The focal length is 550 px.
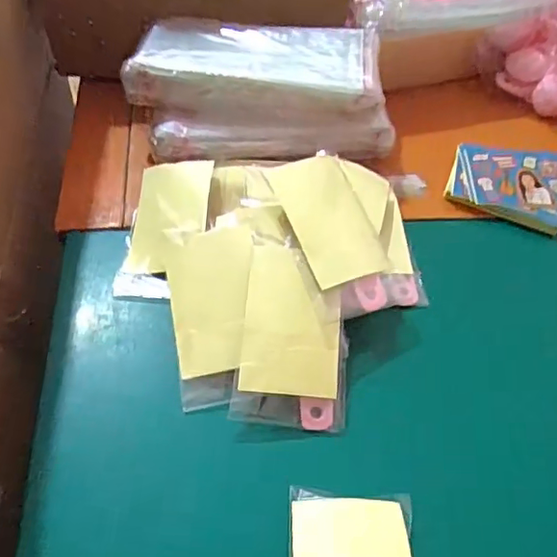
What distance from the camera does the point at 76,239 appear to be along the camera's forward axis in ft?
1.323

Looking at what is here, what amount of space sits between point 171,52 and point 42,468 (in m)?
0.302

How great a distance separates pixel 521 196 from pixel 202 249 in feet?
0.866

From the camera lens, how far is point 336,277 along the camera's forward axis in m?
0.346

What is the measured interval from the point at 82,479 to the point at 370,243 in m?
0.228

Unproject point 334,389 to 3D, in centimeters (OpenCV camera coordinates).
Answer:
(3.4, 6.8, 33.6)

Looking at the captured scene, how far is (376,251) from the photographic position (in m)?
0.372

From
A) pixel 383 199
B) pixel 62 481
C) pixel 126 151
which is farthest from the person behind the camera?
pixel 126 151

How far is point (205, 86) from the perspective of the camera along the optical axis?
40.7 centimetres

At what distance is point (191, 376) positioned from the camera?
34.1 centimetres

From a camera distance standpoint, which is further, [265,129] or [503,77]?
[503,77]

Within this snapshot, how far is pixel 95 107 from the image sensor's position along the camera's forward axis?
0.472 m

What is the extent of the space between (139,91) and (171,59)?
0.034 metres

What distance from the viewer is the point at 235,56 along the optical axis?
1.389 ft

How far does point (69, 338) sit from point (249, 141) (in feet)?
0.634

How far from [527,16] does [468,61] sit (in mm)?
60

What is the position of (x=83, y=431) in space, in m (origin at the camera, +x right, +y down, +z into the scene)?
(-0.114, 0.089, 0.320)

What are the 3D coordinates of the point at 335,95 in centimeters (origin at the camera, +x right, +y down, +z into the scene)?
(4.2, -13.4, 40.4)

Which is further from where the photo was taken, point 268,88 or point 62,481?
point 268,88

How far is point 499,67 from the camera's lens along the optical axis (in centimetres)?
52.1

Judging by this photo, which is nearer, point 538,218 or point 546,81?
point 538,218

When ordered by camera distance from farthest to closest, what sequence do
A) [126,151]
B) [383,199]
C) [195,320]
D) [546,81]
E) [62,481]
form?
1. [546,81]
2. [126,151]
3. [383,199]
4. [195,320]
5. [62,481]

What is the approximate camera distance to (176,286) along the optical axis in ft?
1.169
